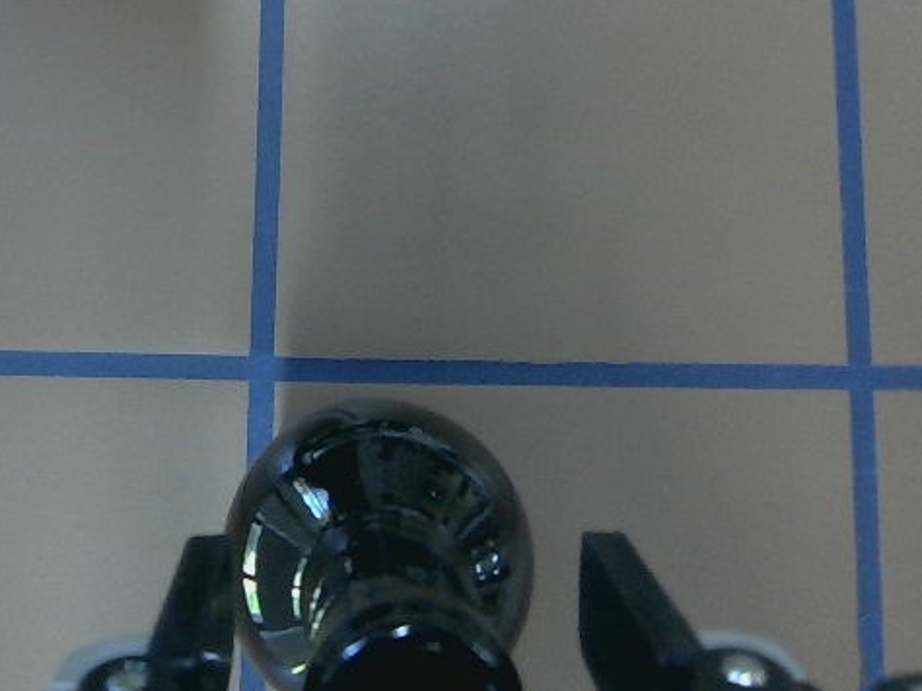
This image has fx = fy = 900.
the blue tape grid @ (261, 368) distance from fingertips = 21 cm.
